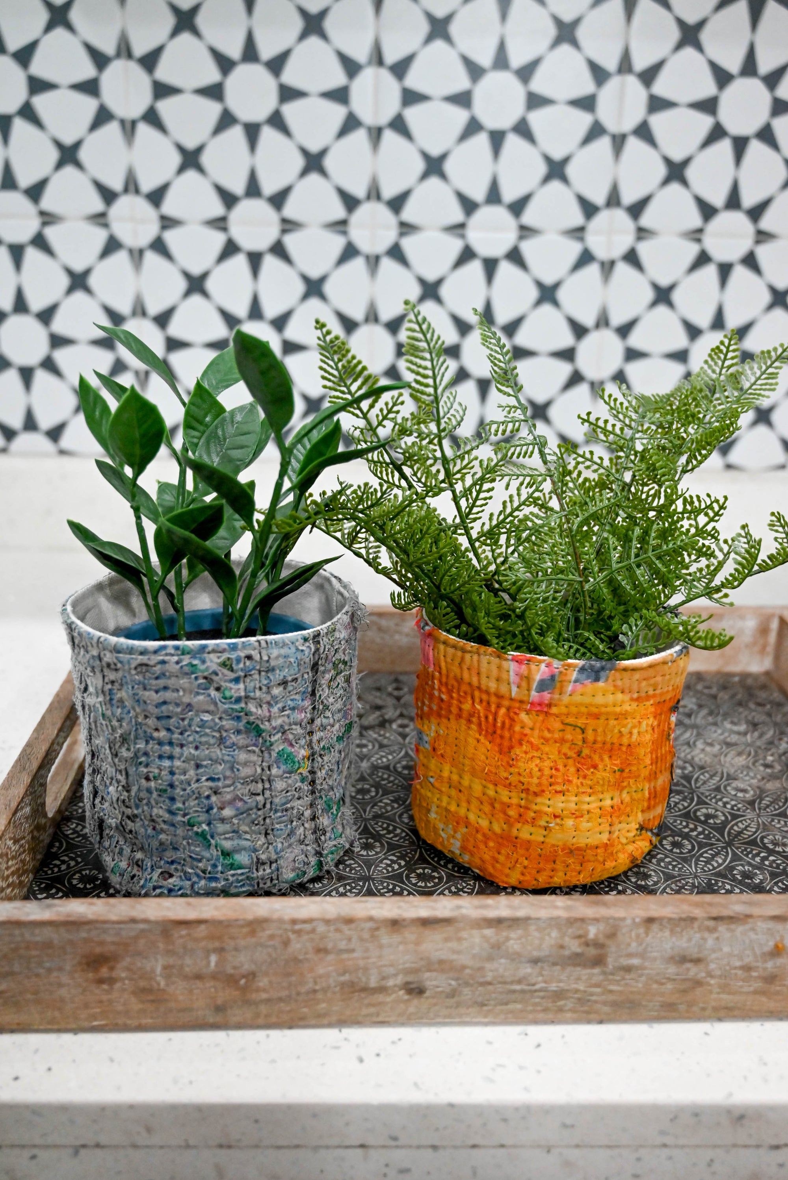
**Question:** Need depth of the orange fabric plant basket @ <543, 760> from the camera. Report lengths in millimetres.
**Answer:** 663 millimetres

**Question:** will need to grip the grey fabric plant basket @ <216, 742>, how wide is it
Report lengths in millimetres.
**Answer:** 161 millimetres

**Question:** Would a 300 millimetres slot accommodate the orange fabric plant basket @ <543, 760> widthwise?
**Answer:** yes

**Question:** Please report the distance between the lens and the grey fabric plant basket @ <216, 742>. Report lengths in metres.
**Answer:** 0.641 metres

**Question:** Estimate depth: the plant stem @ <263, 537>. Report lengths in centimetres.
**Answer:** 64.6 centimetres

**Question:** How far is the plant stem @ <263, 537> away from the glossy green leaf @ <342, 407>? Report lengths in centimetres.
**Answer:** 7.7 centimetres

